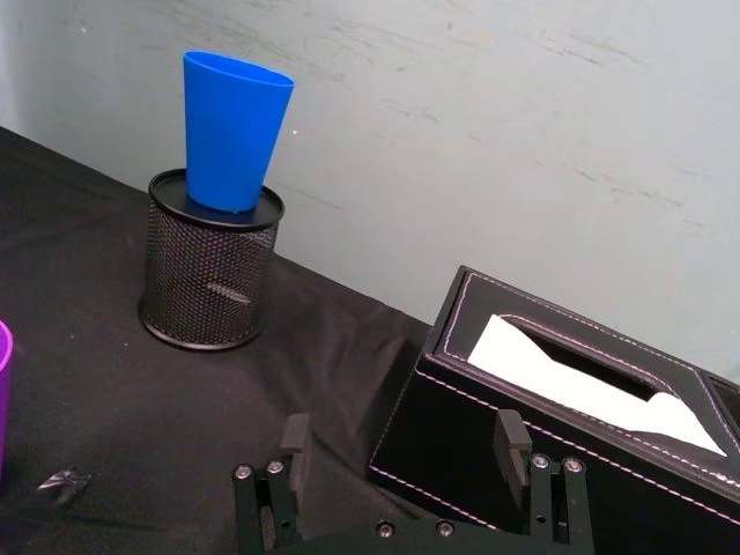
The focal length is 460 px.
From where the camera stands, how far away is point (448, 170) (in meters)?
0.660

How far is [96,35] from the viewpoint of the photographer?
2.454 feet

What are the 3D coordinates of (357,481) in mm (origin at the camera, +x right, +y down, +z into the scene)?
(-6, 113, 253)

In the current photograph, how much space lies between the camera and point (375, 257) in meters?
0.752

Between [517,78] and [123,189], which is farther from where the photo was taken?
[517,78]

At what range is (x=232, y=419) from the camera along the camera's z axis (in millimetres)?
265

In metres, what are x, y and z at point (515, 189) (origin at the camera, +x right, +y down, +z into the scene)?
(0.206, -0.126, 0.642)

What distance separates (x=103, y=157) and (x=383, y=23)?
57.9 cm

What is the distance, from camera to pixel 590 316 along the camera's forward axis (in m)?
0.677

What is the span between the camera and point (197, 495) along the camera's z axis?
0.220m

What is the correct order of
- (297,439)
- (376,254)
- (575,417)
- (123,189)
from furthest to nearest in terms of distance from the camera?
(376,254), (123,189), (575,417), (297,439)

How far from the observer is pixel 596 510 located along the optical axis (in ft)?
0.718

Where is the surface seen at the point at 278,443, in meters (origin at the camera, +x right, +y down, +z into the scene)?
(-0.052, 0.094, 0.260)

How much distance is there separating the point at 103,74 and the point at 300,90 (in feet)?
1.217

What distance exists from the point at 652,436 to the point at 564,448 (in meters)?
0.044

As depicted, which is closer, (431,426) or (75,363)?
(431,426)

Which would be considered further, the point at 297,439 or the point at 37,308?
the point at 37,308

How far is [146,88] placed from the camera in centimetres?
75.8

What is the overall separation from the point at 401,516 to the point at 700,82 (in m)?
0.592

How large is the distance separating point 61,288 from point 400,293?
52.3 cm

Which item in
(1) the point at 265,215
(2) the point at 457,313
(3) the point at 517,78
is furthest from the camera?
(3) the point at 517,78

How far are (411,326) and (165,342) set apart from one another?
205 millimetres

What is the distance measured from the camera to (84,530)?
19.3cm
